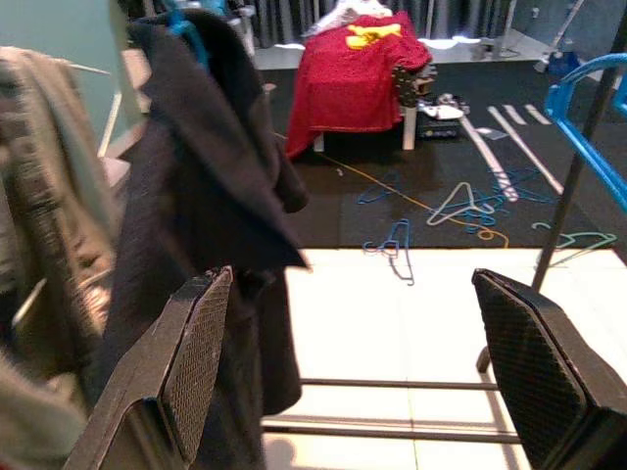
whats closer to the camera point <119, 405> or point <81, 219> point <119, 405>
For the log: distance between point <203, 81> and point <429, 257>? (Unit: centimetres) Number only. 109.3
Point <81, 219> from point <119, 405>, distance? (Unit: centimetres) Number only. 30.8
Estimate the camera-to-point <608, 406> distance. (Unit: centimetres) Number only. 6.4
